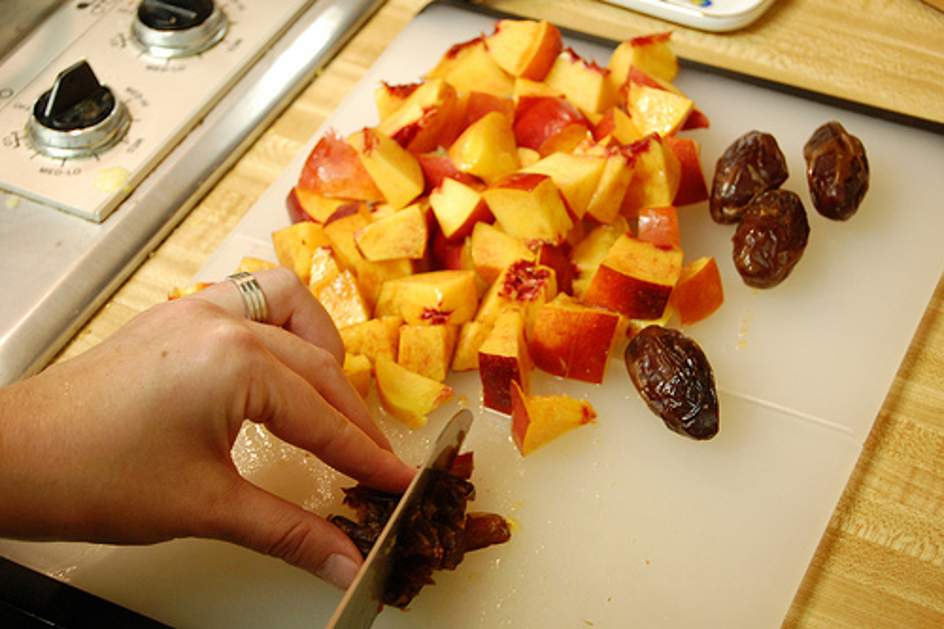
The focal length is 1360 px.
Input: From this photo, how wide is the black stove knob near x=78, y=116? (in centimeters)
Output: Around 4.3 cm
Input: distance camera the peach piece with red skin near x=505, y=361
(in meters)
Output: Around 0.510 m
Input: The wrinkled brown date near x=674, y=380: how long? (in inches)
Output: Around 1.8 in
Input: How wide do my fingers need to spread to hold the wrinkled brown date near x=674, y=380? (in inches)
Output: Around 1.1 in
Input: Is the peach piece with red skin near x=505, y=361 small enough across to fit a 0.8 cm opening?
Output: No
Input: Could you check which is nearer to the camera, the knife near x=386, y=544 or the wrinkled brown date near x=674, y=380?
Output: The knife
